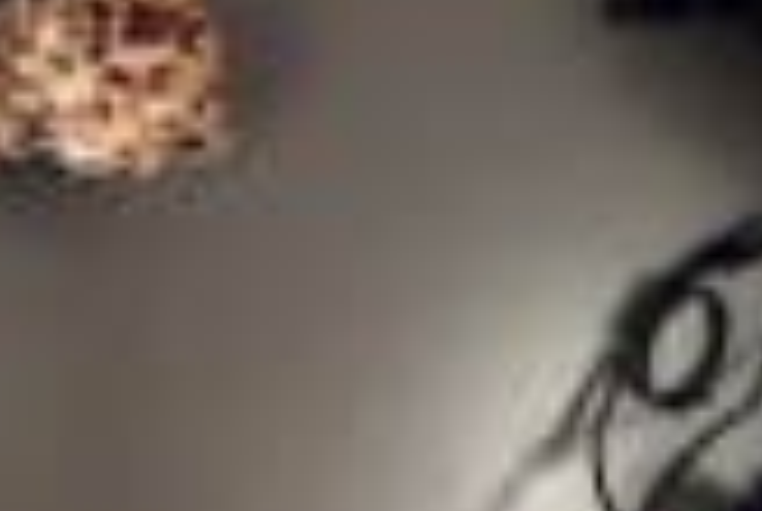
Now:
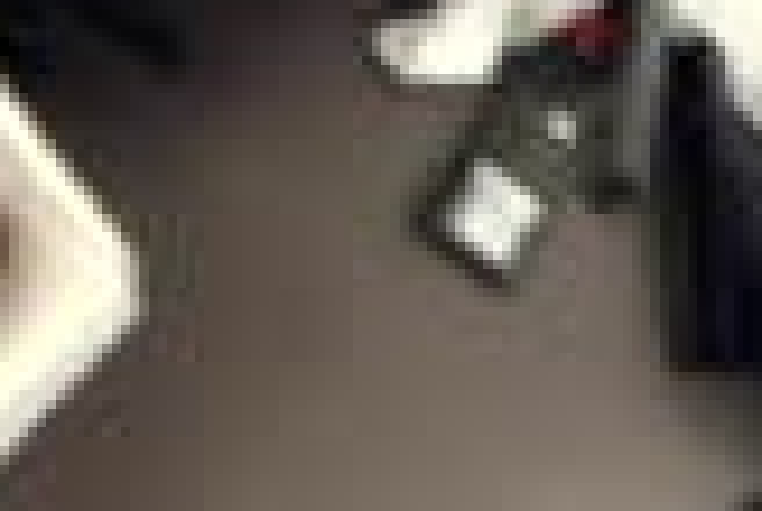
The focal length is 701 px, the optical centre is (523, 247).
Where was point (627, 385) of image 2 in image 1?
[534, 36]
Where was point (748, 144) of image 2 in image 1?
out of view
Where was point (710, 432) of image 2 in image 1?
[673, 112]
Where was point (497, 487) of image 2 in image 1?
[313, 205]
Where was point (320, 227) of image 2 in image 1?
out of view
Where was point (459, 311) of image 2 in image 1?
out of view
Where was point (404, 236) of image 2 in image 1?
out of view
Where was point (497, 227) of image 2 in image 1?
out of view
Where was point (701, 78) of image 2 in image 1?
out of view
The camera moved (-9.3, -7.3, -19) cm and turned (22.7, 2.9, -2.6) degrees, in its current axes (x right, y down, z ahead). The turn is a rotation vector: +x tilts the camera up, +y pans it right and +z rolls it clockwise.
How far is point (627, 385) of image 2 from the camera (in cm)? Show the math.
Match in image 1: (534, 36)
Lens distortion: small
Corrected for the turn = (534, 36) rotated by (-22.7, -2.9, 2.6) degrees = (501, 320)
Disparity in x = 501 - 627 = -126 px
Pixels from centre = 501 - 523 = -22 px
Depth = (focal length × move right - pixels from centre × move ahead) / disparity = (701 × (-9.3) - (-22) × (-19)) / (-126) = (-6519.3 - 418) / (-126) = -6937.3 / (-126) = 55.1 cm
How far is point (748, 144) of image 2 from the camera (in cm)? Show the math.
Match in image 1: out of view, so can't triangulate
Depth ≈ 66.8 cm
